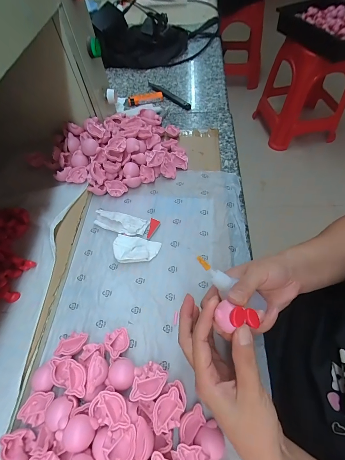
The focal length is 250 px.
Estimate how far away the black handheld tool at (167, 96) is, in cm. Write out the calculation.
Edges: (148, 82), (190, 108)
Physical size across the view ≈ 11.6 cm
Size in the image = √((190 - 148)² + (108 - 82)²) = 49 px
Depth = focal length · physical size / size in the image = 250 · 11.6 / 49 = 59.2 cm
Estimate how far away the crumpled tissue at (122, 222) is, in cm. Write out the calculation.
Edges: (96, 217), (146, 229)
Physical size across the view ≈ 8.0 cm
Size in the image = √((146 - 96)² + (229 - 217)²) = 51 px
Depth = focal length · physical size / size in the image = 250 · 8.0 / 51 = 39.2 cm
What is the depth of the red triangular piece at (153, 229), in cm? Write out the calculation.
Edges: (153, 218), (149, 239)
Physical size across the view ≈ 3.2 cm
Size in the image = √((153 - 149)² + (239 - 218)²) = 21 px
Depth = focal length · physical size / size in the image = 250 · 3.2 / 21 = 38.1 cm
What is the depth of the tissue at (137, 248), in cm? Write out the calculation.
Edges: (112, 243), (160, 249)
Physical size across the view ≈ 6.6 cm
Size in the image = √((160 - 112)² + (249 - 243)²) = 48 px
Depth = focal length · physical size / size in the image = 250 · 6.6 / 48 = 34.4 cm
